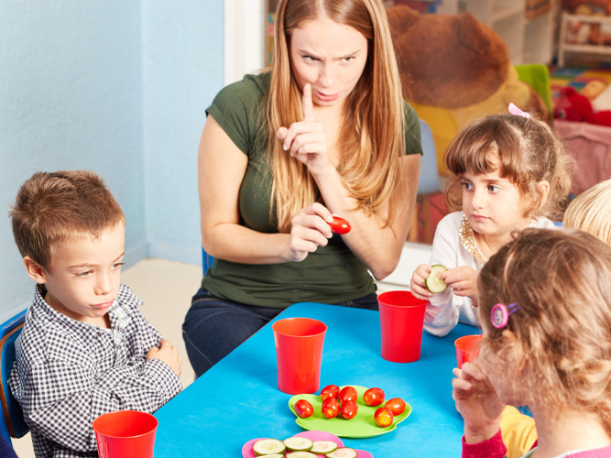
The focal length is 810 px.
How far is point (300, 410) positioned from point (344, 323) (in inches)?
16.1

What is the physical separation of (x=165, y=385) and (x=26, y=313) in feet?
0.91

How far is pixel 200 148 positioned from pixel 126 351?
23.7 inches

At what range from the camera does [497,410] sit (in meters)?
1.05

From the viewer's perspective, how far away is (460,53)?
3.47 meters

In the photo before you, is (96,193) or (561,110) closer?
(96,193)

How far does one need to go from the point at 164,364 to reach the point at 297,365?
338mm

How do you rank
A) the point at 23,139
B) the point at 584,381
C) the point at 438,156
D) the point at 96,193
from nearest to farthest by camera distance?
the point at 584,381 < the point at 96,193 < the point at 23,139 < the point at 438,156

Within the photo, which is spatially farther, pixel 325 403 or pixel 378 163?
pixel 378 163

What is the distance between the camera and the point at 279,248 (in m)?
1.79

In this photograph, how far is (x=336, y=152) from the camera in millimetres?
1908

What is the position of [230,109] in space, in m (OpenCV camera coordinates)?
(-0.18, -0.28, 1.88)

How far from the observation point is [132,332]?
1543 mm

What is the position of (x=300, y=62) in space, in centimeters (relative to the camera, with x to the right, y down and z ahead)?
(-1, -37, 181)

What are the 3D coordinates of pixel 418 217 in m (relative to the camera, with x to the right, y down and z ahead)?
(0.52, -0.05, 3.75)

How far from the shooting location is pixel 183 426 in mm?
1169

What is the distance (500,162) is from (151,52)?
7.98ft

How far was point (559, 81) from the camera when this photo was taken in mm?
3405

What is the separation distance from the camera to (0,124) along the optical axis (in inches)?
114

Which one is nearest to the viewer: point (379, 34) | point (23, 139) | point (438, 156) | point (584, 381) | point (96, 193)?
point (584, 381)

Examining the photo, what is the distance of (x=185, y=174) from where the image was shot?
3.82 meters

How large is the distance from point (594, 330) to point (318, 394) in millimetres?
535

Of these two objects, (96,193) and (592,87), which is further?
(592,87)
